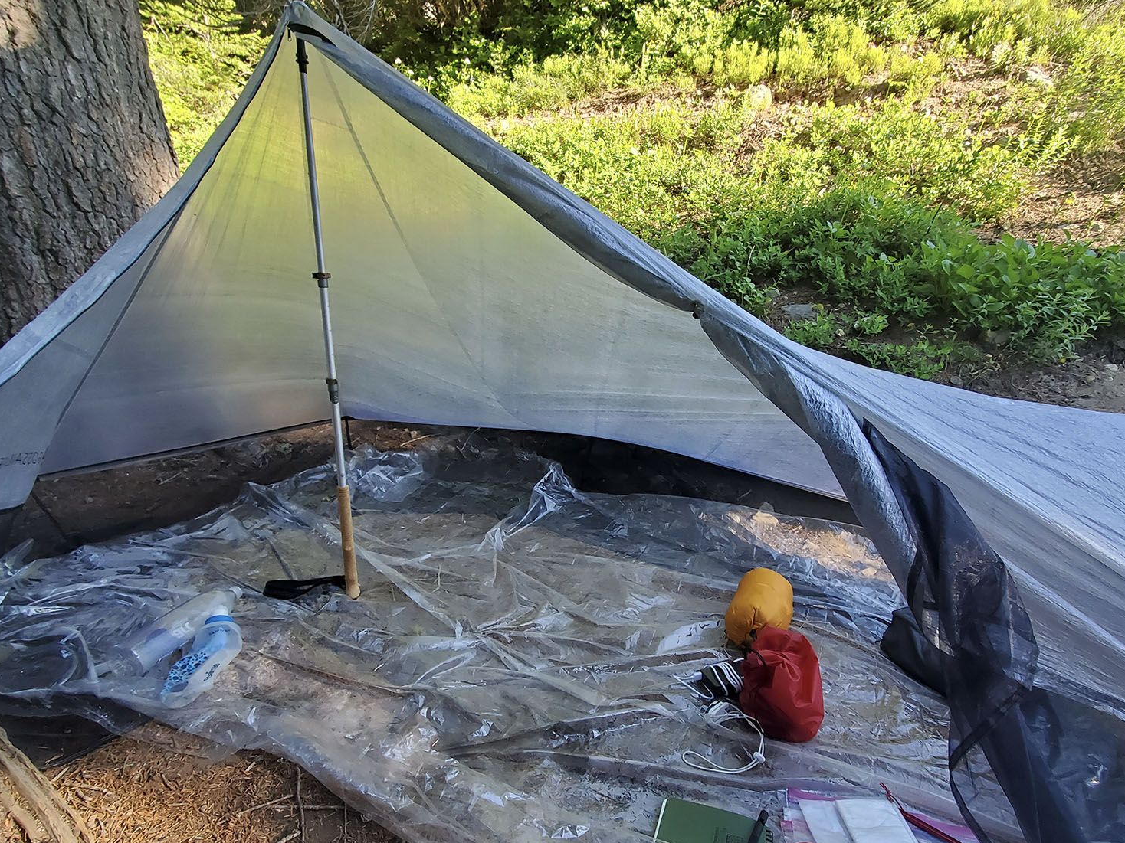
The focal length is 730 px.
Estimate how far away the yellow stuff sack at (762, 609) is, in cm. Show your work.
Opposite edges: (749, 571), (749, 646)
True size: about 23.2 cm
Apparent size = 646 - 571 = 75 px
Depth = focal length * true size / apparent size = 730 * 23.2 / 75 = 225.8 cm
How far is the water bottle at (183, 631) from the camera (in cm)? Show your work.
Opposite edges: (130, 660), (235, 587)
True size: about 38.0 cm
Apparent size = sqrt((235 - 130)^2 + (660 - 587)^2) = 128 px
Depth = focal length * true size / apparent size = 730 * 38.0 / 128 = 216.7 cm
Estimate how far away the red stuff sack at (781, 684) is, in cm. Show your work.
Opposite edges: (782, 629), (783, 741)
True size: about 29.9 cm
Apparent size = sqrt((783 - 782)^2 + (741 - 629)^2) = 112 px
Depth = focal length * true size / apparent size = 730 * 29.9 / 112 = 194.9 cm
